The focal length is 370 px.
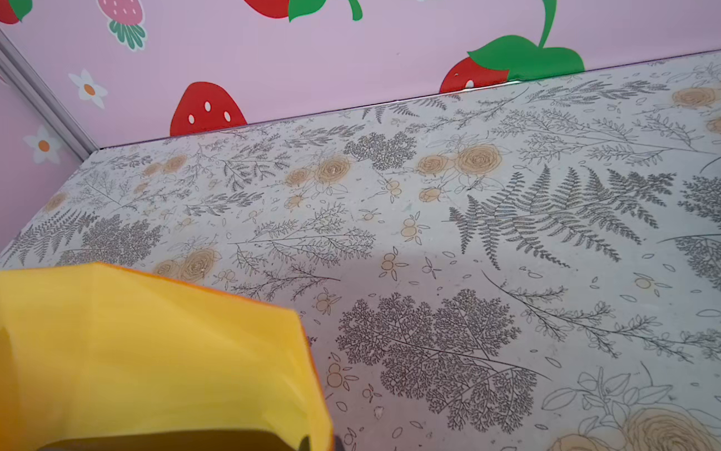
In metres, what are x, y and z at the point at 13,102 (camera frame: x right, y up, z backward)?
(-0.577, 0.191, -0.574)

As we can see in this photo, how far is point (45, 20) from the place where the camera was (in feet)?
1.713

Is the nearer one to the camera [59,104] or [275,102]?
[275,102]

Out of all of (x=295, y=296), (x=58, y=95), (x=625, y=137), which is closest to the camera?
(x=295, y=296)

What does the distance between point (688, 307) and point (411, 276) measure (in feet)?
0.541

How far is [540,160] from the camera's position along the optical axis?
352 mm

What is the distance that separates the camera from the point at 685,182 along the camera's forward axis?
0.995 feet

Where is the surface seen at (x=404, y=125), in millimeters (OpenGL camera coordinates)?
(47, 105, -438)

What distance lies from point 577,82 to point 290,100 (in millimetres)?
348

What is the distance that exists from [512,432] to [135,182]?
54.2 cm

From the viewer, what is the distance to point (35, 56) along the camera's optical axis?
22.25 inches

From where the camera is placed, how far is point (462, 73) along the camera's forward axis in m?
0.478

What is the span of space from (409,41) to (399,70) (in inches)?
1.35

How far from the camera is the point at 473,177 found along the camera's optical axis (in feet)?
1.174

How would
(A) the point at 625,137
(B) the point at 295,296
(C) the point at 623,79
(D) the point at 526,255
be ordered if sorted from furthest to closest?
(C) the point at 623,79
(A) the point at 625,137
(B) the point at 295,296
(D) the point at 526,255

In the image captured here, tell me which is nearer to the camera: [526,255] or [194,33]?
[526,255]

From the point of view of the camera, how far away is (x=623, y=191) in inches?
12.22

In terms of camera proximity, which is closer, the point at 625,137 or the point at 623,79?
the point at 625,137

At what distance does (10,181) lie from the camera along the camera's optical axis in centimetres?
56.1

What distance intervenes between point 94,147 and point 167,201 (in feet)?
1.166

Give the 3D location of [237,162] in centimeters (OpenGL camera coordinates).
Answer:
(-16.4, 7.6, -48.2)

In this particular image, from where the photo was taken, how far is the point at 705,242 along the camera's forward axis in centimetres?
26.8

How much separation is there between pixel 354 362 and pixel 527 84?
1.110 ft
